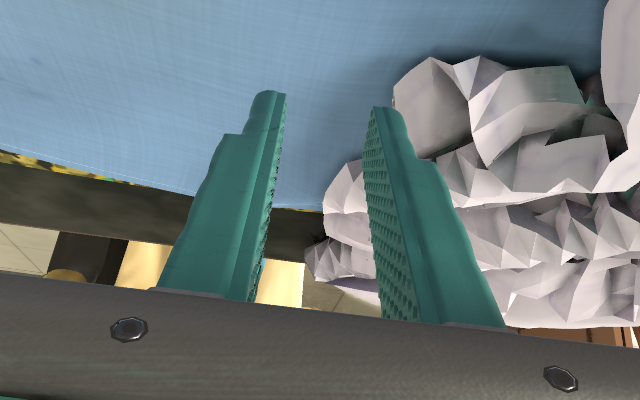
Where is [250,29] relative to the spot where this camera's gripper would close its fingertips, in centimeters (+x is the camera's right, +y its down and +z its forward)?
(-3.3, -4.9, 3.6)

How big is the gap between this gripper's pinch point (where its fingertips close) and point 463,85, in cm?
6.4

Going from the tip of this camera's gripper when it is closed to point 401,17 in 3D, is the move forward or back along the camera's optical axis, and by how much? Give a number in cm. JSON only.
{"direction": "forward", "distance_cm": 2.1}

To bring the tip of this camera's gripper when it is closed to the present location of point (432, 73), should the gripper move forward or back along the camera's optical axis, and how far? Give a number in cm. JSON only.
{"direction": "forward", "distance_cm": 3.7}

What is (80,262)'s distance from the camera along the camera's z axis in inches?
81.60

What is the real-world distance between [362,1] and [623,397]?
0.184m

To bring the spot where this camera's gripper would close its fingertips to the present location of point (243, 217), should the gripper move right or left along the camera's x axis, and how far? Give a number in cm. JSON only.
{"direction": "left", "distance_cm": 1.9}

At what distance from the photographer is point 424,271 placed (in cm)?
11.3

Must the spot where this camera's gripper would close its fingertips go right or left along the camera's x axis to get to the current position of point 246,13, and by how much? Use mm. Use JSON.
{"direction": "left", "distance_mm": 33}

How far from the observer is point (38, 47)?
26.7 cm

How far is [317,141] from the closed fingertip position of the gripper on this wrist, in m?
0.109

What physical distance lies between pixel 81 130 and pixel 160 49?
104 millimetres

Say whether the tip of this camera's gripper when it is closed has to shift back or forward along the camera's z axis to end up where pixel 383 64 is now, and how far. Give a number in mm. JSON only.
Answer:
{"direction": "forward", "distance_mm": 47}

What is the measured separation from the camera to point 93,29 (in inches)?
9.92

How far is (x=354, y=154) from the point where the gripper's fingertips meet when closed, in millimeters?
112

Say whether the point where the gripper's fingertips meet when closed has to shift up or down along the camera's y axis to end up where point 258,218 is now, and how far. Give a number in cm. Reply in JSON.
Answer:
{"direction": "down", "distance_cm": 3.1}

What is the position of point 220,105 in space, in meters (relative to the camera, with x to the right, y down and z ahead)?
(-0.054, -0.051, 0.295)

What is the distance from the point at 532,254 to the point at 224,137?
20.8 centimetres

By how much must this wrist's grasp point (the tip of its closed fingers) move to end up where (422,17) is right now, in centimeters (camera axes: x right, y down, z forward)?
(4.0, -4.9, 2.0)

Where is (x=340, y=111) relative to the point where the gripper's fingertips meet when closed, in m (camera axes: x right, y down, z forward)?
(0.009, -0.020, 0.082)
